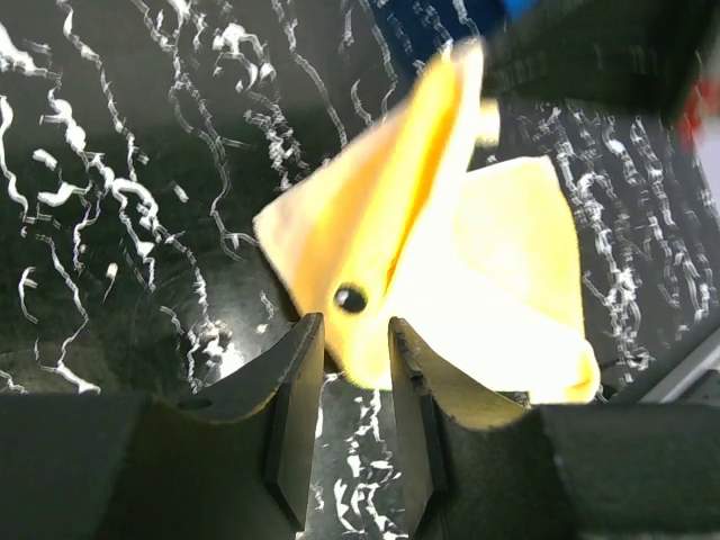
1. how far till the fingertips are even with the towel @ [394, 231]
Report lengths in cm. No need to be exact.
8 cm
2. Sideways distance, fingertips to the towel, in cm? No need to be exact.
Right by 2 cm
